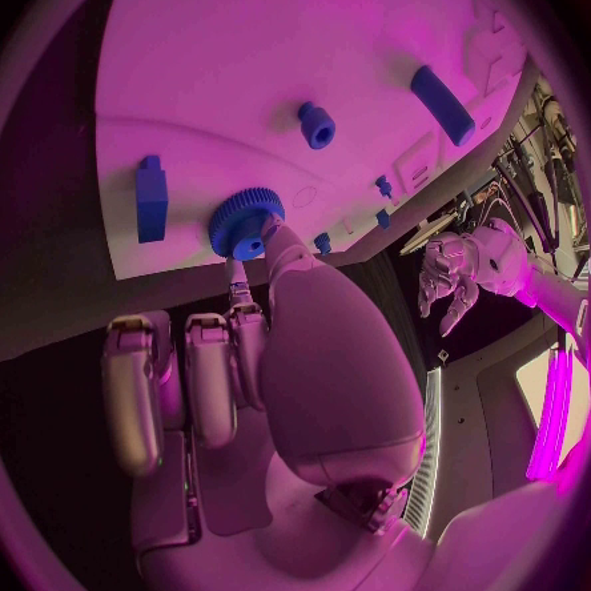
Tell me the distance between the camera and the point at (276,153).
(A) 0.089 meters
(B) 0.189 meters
(A) 0.089 meters
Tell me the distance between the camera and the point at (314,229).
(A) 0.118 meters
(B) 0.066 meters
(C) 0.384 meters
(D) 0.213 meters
(D) 0.213 meters
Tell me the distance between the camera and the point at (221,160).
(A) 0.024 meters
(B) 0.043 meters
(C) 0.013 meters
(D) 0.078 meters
(D) 0.078 meters
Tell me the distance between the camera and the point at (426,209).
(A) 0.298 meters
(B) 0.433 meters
(B) 0.433 meters
